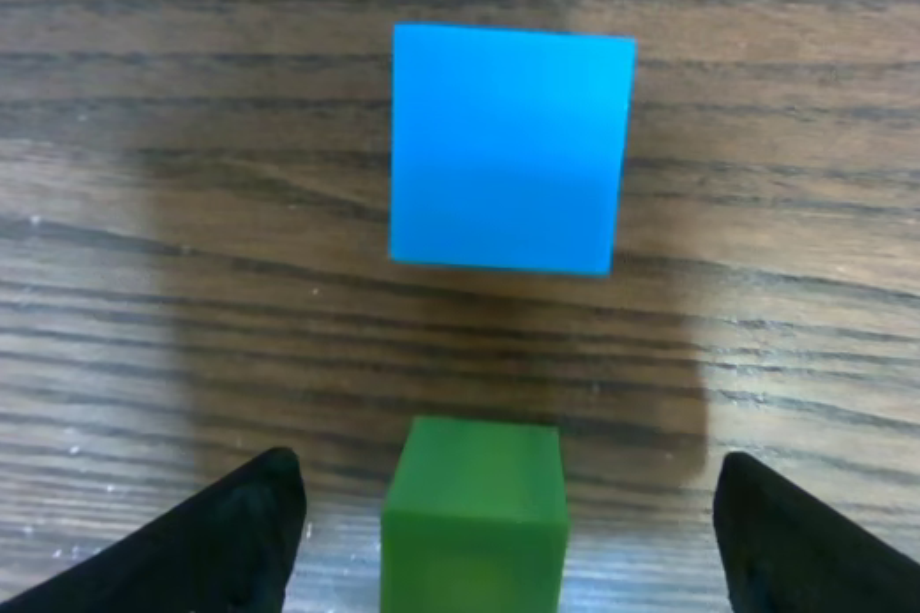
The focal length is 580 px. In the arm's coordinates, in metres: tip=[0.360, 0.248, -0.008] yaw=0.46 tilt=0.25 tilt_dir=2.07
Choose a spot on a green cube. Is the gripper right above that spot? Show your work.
Green cube: at (474, 509)
Spot straight below the gripper: (507, 479)
Error right in the picture ≈ -0.004 m
Error up in the picture ≈ 0.005 m, after correcting for the viewing angle (in raw pixels, the point is below the landing spot)
Picture right, in the arm's axes = (cos(yaw), sin(yaw)) = (cos(0.46), sin(0.46)) = (0.896, 0.444)
Picture up, in the arm's axes = (-sin(yaw), cos(yaw)) = (-0.444, 0.896)
Move = error right * picture right + error up * picture up = -0.004 * (0.896, 0.444) + 0.005 * (-0.444, 0.896) = (-0.006, 0.003) m
Target = tip + move = (0.360, 0.248) + (-0.006, 0.003) = (0.354, 0.251) m
Distance to move = sqrt((-0.006)^2 + 0.003^2) = 0.007 m
Lined up (within 0.02 m)? 0.007 < 0.02, so yes
